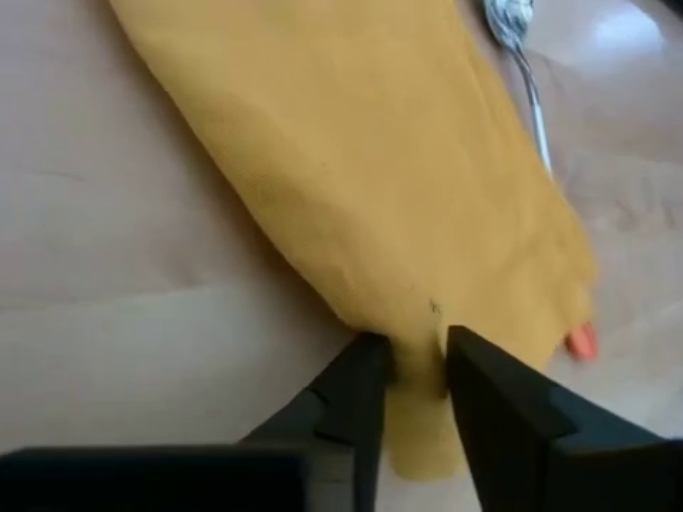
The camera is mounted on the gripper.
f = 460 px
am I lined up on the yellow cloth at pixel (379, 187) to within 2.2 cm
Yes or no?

no

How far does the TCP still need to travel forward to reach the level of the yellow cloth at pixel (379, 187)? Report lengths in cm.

roughly 1.8 cm

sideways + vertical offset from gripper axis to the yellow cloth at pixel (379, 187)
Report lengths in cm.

0.7 cm to the left, 3.3 cm up

